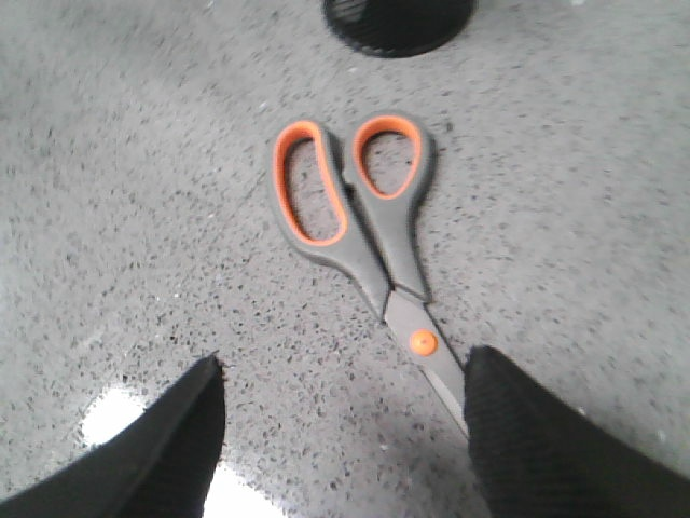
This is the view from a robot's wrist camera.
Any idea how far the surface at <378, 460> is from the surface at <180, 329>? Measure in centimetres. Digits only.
9.9

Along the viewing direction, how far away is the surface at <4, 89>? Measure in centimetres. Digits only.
30.2

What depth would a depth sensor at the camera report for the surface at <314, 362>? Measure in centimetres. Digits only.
21.4

